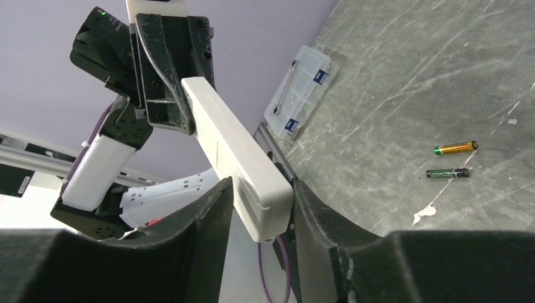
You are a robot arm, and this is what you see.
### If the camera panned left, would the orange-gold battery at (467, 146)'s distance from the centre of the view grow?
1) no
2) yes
2)

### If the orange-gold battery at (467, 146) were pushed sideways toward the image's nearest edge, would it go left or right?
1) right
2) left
1)

